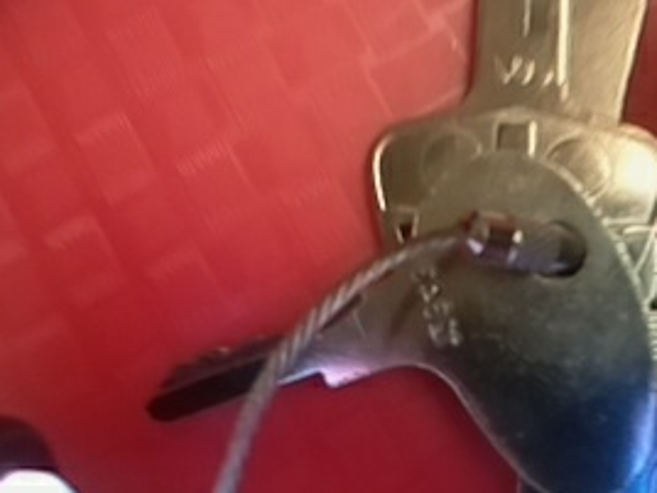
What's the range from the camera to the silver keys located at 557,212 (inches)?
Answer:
3.1 inches.
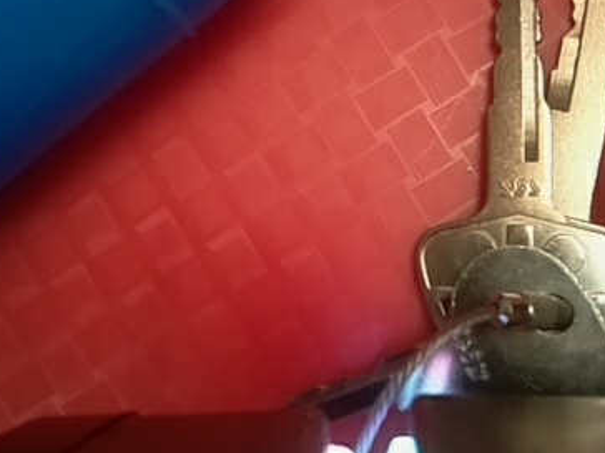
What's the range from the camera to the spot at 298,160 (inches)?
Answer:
3.3 inches.
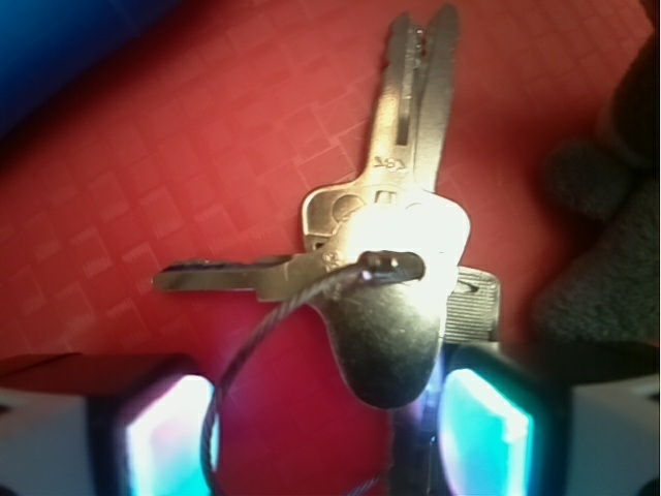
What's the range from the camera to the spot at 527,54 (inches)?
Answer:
2.7 inches.
